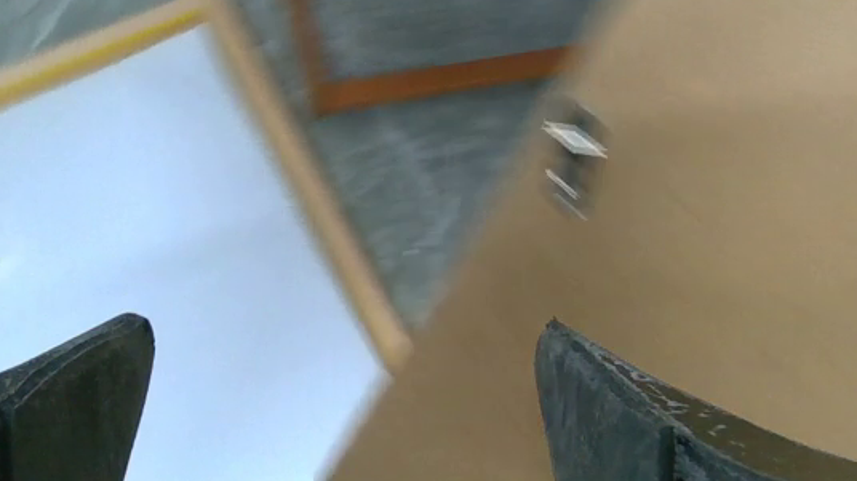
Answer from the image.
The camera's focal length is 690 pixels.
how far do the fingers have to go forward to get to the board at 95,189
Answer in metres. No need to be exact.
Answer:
0.26
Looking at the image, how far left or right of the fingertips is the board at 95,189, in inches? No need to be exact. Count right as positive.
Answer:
-8
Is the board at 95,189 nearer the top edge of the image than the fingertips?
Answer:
yes
